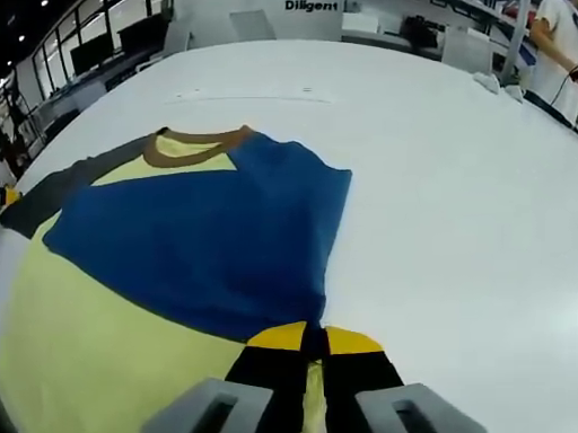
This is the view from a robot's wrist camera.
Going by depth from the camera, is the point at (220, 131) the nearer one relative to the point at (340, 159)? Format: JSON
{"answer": false}
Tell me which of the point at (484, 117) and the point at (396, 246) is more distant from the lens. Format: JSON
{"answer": "point at (484, 117)"}
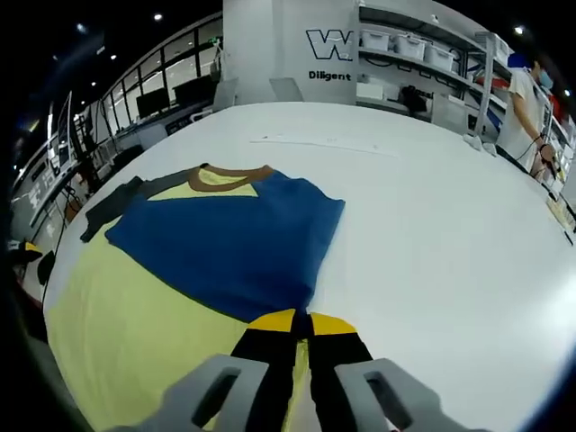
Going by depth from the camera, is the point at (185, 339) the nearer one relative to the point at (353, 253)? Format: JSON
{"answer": true}
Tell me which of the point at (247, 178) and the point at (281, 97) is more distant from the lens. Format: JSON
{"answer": "point at (281, 97)"}
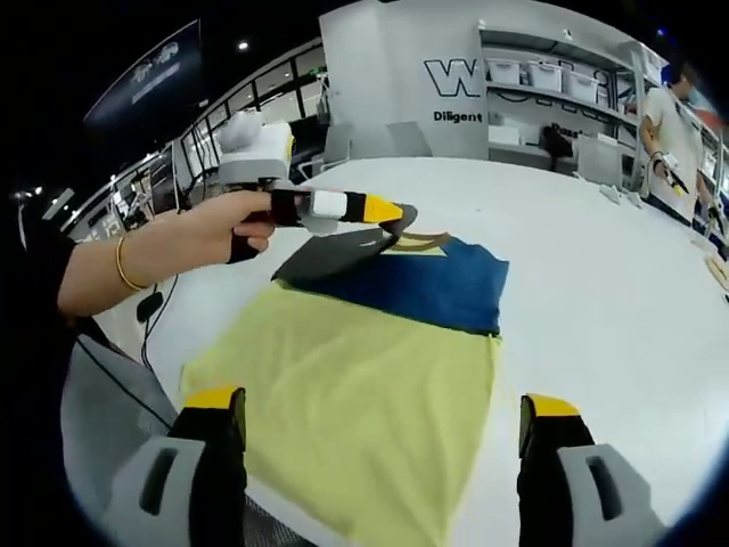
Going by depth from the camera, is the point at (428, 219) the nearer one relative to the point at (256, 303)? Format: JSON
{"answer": false}
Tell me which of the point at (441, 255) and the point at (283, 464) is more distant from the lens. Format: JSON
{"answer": "point at (441, 255)"}
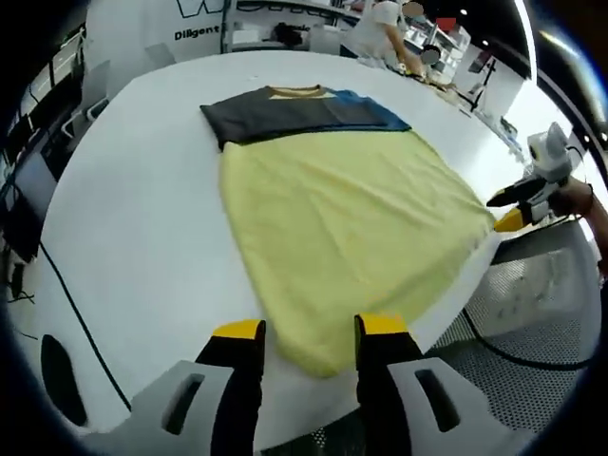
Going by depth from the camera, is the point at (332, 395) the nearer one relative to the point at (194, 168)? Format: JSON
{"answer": true}
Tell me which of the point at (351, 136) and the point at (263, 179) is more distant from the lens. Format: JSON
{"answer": "point at (351, 136)"}
